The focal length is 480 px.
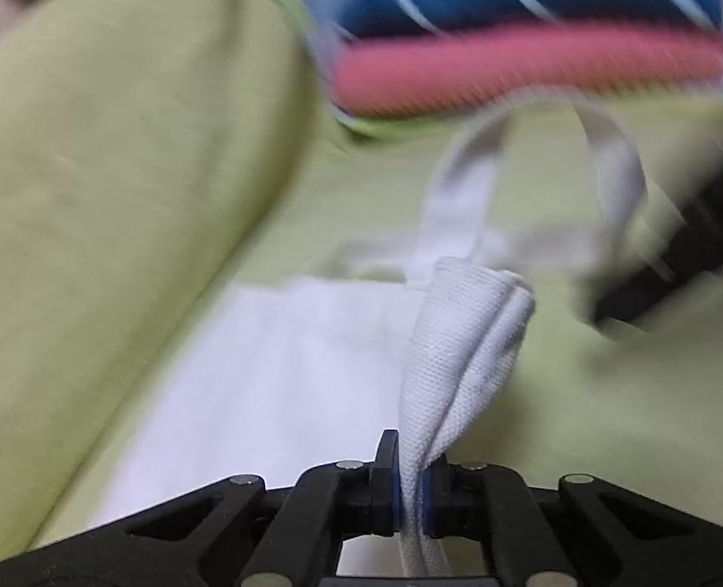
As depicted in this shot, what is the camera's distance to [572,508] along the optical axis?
0.262ft

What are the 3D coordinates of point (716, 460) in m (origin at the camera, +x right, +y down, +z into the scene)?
(0.135, 0.062, 0.141)

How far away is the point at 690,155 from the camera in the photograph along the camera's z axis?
0.284m

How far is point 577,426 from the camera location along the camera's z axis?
18.6 cm

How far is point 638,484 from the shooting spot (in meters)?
0.152

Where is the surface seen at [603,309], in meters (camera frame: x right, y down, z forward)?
(0.089, 0.005, 0.164)

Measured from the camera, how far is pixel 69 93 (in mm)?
438

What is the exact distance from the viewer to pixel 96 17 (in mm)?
446

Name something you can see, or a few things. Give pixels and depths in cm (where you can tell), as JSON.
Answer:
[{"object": "green sofa seat", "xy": [703, 427], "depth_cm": 15.3}, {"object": "white shopping bag", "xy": [294, 375]}]

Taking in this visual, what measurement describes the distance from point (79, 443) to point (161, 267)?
0.220 metres

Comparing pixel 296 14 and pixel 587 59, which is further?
pixel 296 14

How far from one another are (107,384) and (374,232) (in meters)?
0.338

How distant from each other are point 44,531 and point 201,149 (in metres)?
0.473

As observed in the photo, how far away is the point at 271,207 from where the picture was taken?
63.1 cm

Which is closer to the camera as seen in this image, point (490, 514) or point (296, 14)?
point (490, 514)

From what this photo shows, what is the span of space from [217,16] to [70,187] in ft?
0.922

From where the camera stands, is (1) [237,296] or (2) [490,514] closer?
(2) [490,514]

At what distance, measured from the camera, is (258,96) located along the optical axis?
1.918 feet
